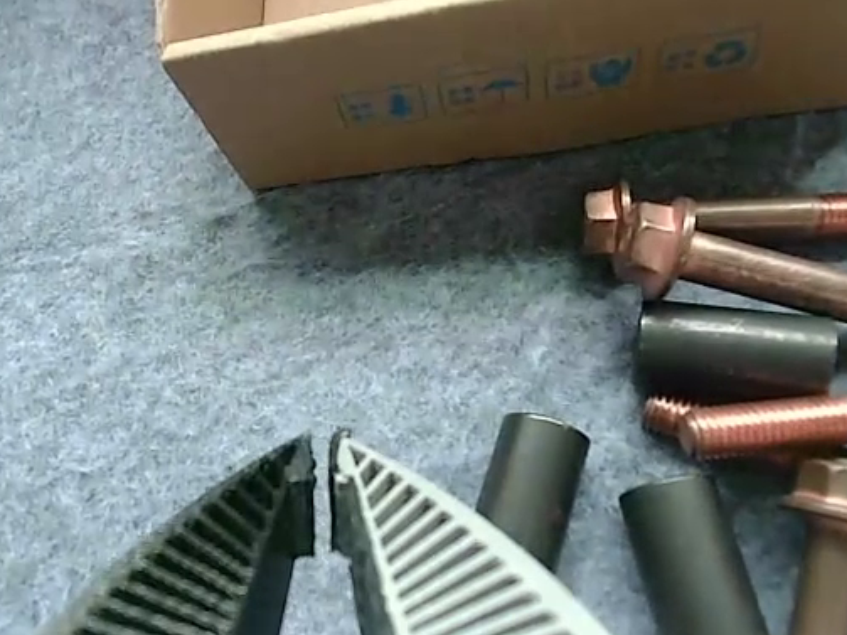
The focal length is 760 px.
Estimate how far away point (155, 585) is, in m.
0.094
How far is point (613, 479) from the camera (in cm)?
15.4
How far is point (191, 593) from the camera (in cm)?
9.3
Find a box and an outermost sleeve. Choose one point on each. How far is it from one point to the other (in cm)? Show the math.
Box: pixel (489, 56), depth: about 15.3 cm
Outermost sleeve: pixel (534, 480), depth: about 14.2 cm
Difference across the image: about 8.3 cm
Depth difference = 15.3 - 14.2 = 1.1 cm
Distance = sqrt(difference across the image^2 + depth difference^2) = sqrt(8.3^2 + 1.1^2) = 8.4 cm
